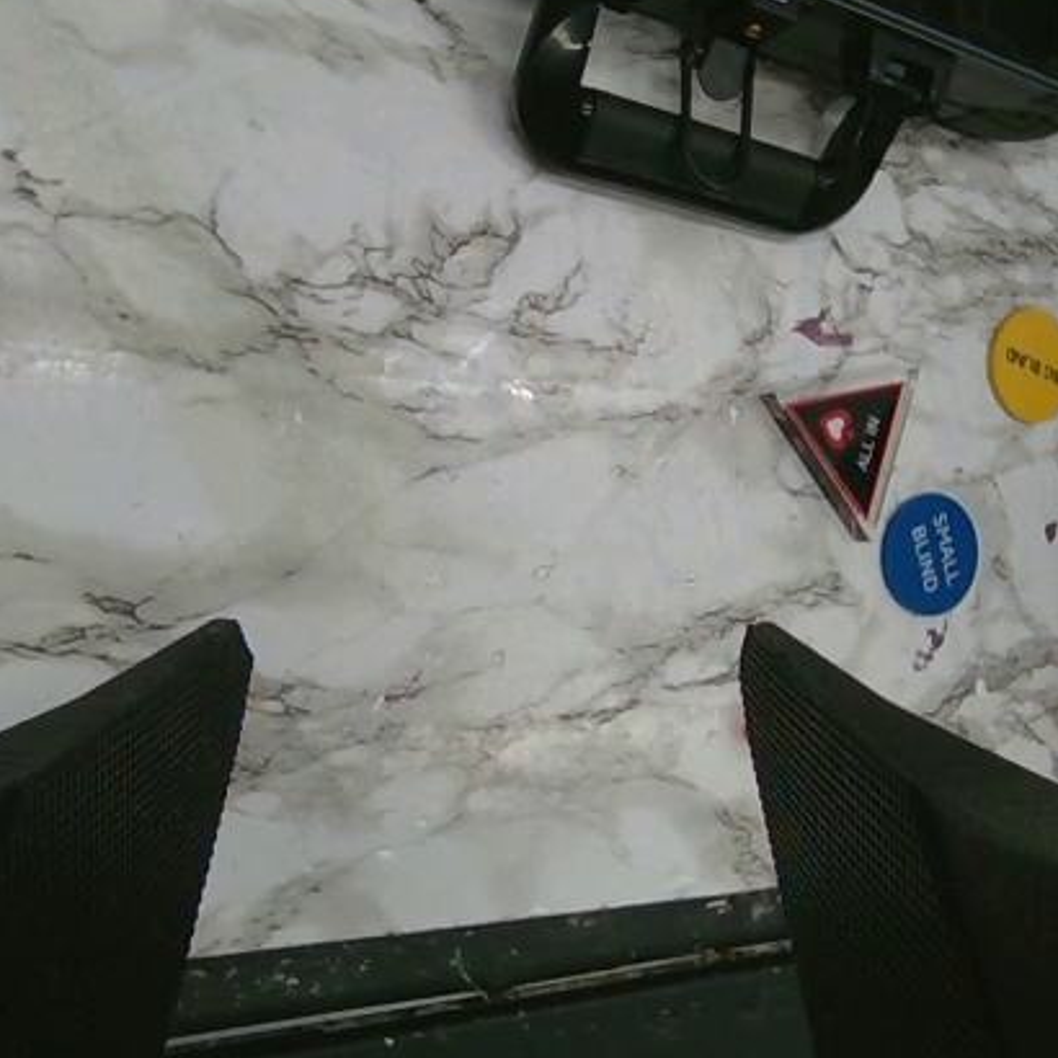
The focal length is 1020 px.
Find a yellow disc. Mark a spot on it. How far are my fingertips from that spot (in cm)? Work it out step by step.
Where the fingertips would meet: pixel (491, 643), depth ≈ 14.9 cm
Yellow disc: pixel (1030, 367), depth ≈ 42.4 cm
Ahead = object depth - fingertip depth = 42.4 - 14.9 = 27.5 cm
Right of the fingertips ≈ 21.5 cm
Down from the fingertips ≈ -8.1 cm
Distance = √(ahead² + right² + down²) = √(27.5² + 21.5² + (-8.1)²) = 35.8 cm
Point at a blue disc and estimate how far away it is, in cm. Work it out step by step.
Location: (927, 548)
Edge pixels: (931, 494), (931, 615)
Apparent size = 615 - 494 = 121 px
Real size ≈ 4.9 cm
Depth = focal length · real size / apparent size = 1020 · 4.9 / 121 = 41.3 cm
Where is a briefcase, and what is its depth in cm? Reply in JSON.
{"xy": [961, 6], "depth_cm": 36.9}
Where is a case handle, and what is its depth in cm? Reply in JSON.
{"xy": [594, 135], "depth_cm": 31.7}
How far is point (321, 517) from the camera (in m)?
0.303
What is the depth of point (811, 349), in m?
0.379
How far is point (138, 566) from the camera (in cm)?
28.2
